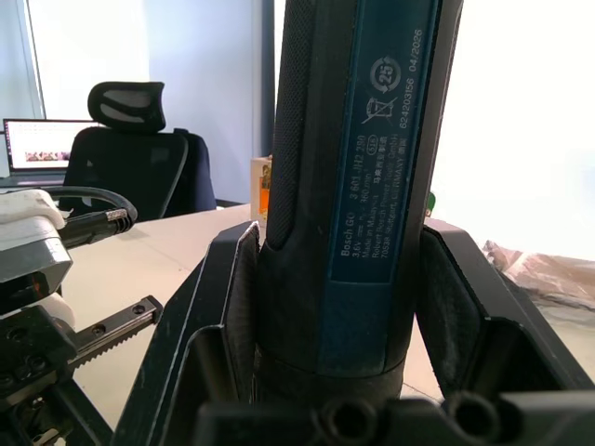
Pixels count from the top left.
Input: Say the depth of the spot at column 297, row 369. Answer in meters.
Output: ~0.081 m
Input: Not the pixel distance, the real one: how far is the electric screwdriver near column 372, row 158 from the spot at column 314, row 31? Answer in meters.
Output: ~0.026 m
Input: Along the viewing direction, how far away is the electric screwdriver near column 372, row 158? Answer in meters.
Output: ~0.068 m
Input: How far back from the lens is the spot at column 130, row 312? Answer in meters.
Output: ~0.163 m
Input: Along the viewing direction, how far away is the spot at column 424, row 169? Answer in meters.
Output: ~0.070 m
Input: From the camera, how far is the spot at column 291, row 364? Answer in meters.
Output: ~0.082 m
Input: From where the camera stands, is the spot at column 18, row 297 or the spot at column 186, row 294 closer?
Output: The spot at column 186, row 294
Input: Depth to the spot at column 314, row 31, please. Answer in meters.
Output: ~0.066 m
